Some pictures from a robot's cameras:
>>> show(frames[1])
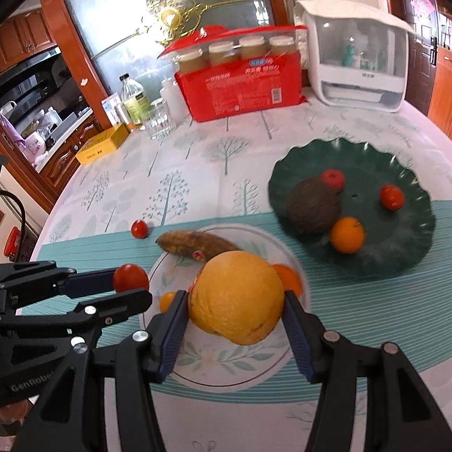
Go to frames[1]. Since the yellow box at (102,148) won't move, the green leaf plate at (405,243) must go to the left in the image to meet it.
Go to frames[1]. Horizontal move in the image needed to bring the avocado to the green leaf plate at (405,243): right.
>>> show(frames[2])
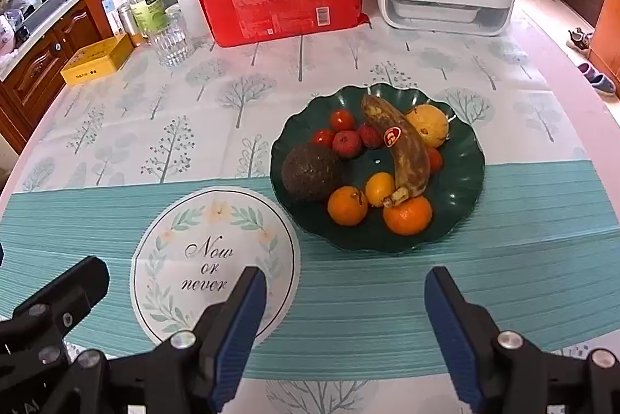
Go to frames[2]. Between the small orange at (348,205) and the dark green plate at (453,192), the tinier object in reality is the small orange.
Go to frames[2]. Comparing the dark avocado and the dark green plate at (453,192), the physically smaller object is the dark avocado.
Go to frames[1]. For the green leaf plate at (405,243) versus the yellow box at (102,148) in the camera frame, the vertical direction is down.
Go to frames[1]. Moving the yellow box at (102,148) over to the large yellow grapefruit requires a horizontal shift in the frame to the right.
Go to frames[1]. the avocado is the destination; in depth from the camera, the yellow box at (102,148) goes closer
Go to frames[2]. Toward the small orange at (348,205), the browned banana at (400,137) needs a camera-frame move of 5.3 centimetres to the left, 6.8 centimetres down and 1.1 centimetres back.
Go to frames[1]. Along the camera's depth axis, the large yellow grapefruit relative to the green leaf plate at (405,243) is closer.
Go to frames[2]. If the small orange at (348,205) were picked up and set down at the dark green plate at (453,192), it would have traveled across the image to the right.
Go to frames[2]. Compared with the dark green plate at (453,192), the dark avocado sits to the left in the photo.
